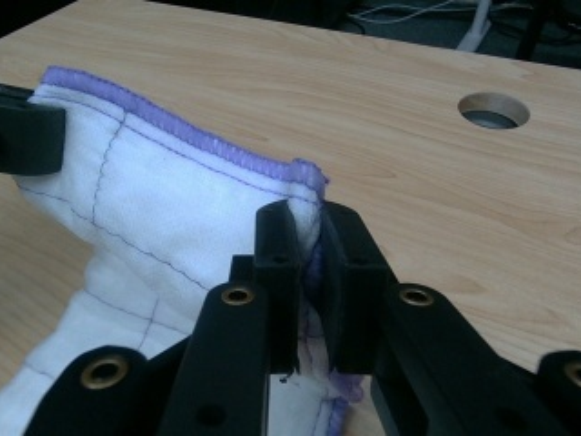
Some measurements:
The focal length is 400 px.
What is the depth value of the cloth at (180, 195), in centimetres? 10.3 cm
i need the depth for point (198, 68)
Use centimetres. 38.4 cm
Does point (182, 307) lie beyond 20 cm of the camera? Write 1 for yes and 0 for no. 0
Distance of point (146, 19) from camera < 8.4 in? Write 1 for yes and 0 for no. 0
